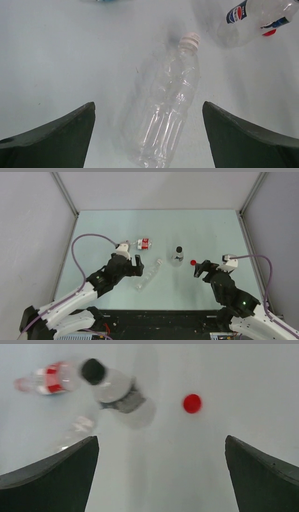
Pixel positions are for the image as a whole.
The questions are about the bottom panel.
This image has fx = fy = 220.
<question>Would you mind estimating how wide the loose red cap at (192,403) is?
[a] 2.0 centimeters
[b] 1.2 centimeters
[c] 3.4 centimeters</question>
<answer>[c]</answer>
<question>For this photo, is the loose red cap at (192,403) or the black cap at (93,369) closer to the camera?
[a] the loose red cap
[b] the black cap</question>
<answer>[b]</answer>
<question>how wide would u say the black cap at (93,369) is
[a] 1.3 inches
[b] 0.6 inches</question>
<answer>[a]</answer>
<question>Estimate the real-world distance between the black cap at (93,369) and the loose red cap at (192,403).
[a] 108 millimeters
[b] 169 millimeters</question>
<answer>[b]</answer>
